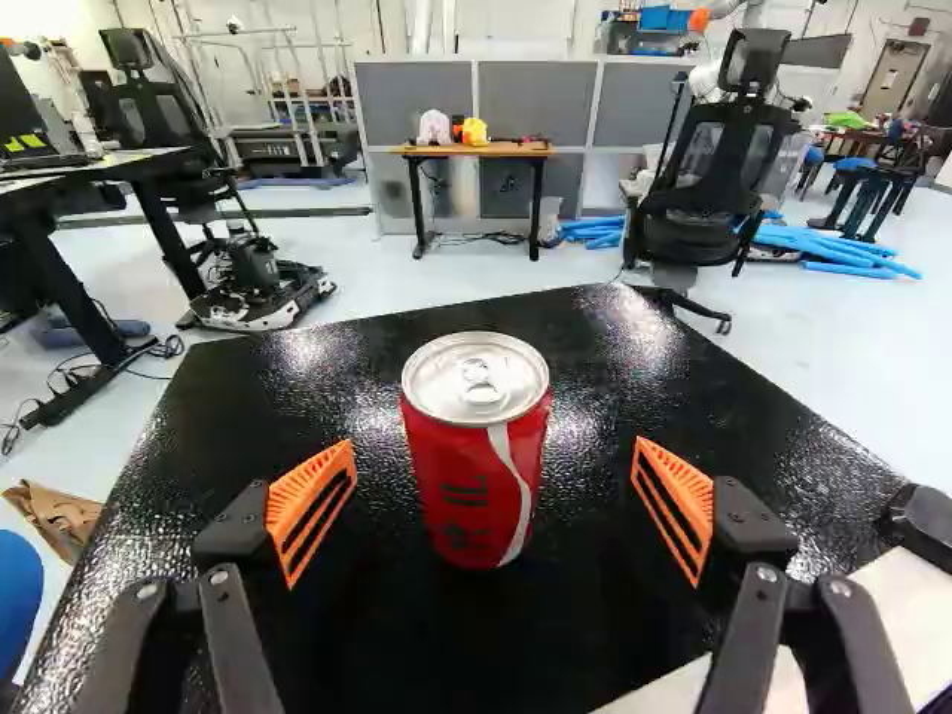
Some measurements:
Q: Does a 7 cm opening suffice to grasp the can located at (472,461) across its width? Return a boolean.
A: true
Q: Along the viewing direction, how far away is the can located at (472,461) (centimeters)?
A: 12.1
